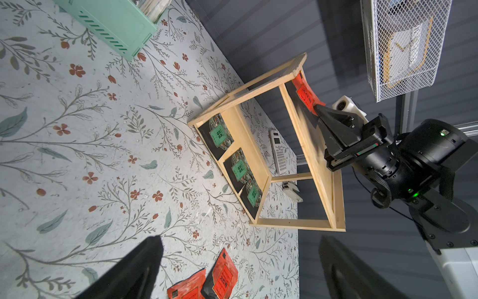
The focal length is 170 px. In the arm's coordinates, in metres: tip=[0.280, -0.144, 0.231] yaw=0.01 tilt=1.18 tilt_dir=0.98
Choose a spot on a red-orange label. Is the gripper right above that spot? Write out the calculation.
Red-orange label: at (224, 278)
Where the gripper would land: (100, 233)
Offset right in the image: about 0.239 m
Offset up in the image: about -0.088 m
Image right, in the arm's axes = (cos(yaw), sin(yaw)) = (cos(0.01), sin(0.01)) = (1.000, 0.010)
Image up, in the arm's axes = (-sin(yaw), cos(yaw)) = (-0.010, 1.000)
Move = offset right * image right + offset up * image up = 0.239 * (1.000, 0.010) + (-0.088) * (-0.010, 1.000) = (0.240, -0.086) m
Target = tip + move = (0.280, -0.144) + (0.240, -0.086) = (0.520, -0.230) m
Length of the move = sqrt(0.240^2 + (-0.086)^2) = 0.255 m
Lined up (within 0.02 m)? 0.255 >= 0.02, so no
